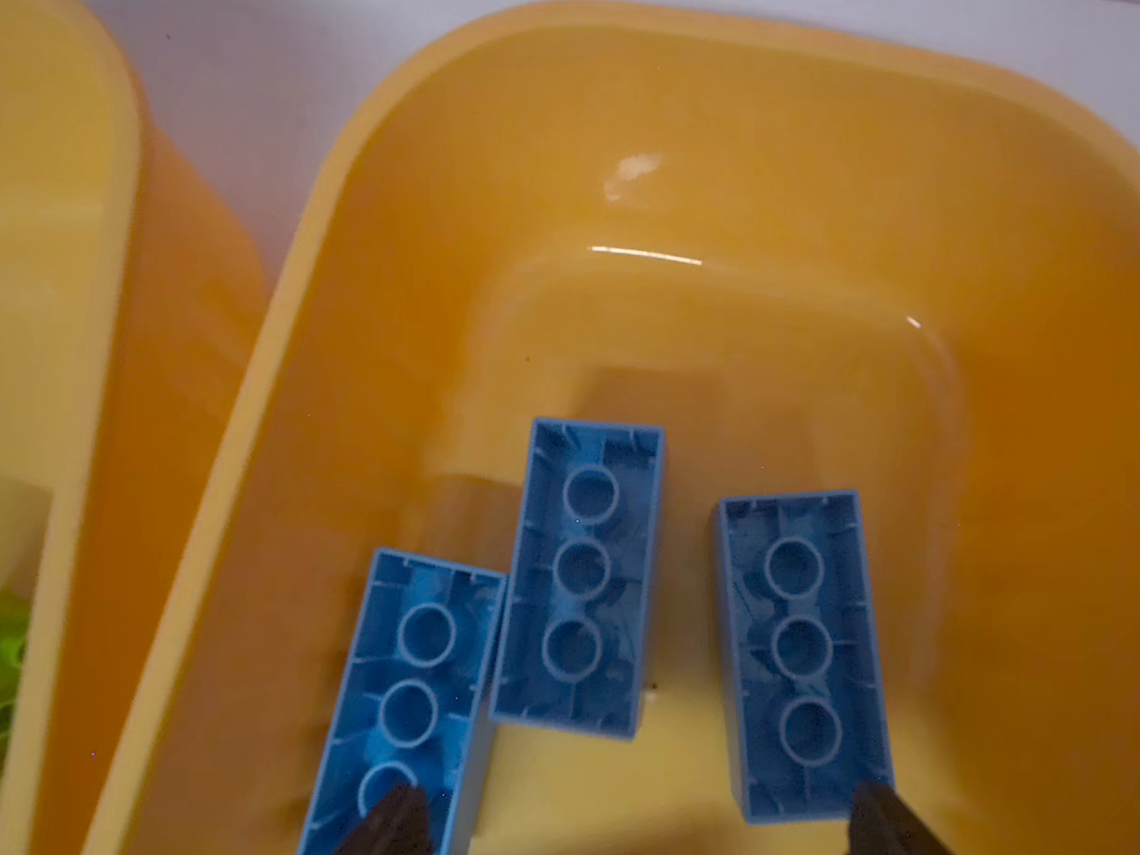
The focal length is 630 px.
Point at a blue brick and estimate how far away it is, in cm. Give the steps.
Position in the image: (791, 564)
Endpoints: (726, 662), (877, 650)
Size in pixels = √((877 - 726)² + (662 - 650)²) = 151 px
Real size ≈ 3.3 cm
Depth = focal length · real size / size in pixels = 630 · 3.3 / 151 = 13.8 cm
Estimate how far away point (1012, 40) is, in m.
0.20
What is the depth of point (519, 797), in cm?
15.3
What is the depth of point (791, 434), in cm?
16.9
